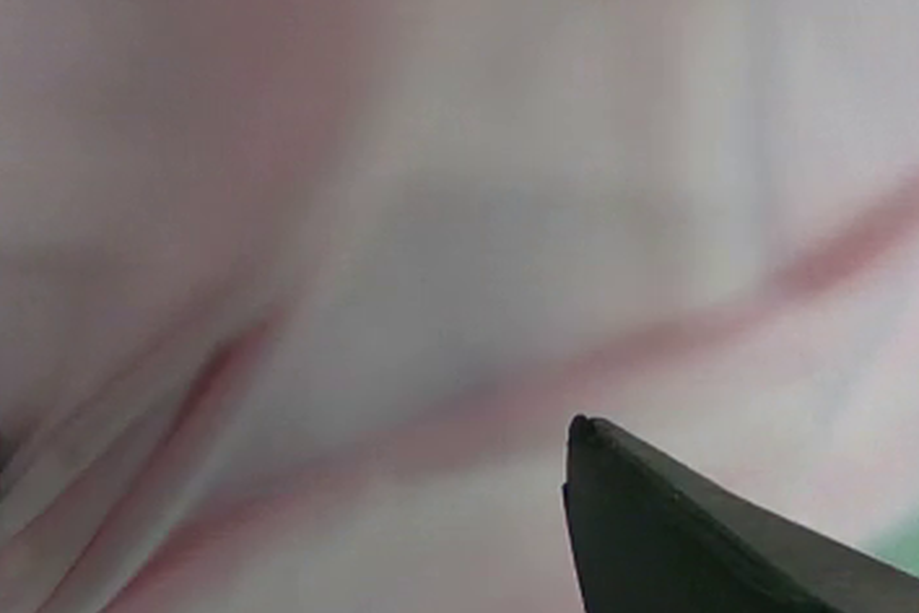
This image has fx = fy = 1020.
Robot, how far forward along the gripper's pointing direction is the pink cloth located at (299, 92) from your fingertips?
~4.2 centimeters

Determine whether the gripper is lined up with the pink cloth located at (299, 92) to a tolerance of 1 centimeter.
No

